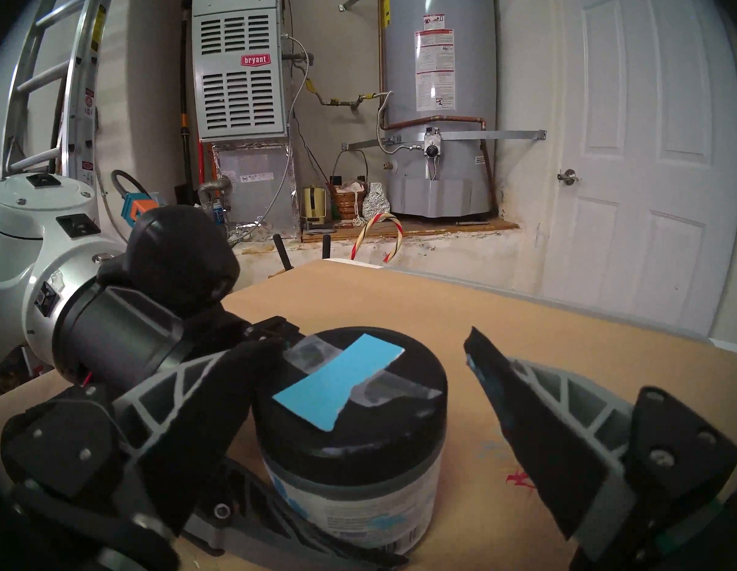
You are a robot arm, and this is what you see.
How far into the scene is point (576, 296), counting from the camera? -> 123.3 cm.
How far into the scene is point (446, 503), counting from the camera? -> 13.8 cm.
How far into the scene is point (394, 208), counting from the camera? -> 167.5 cm.
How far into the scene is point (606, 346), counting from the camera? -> 24.4 cm.
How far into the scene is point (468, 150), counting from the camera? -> 141.0 cm.
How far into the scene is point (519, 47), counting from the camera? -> 126.2 cm.
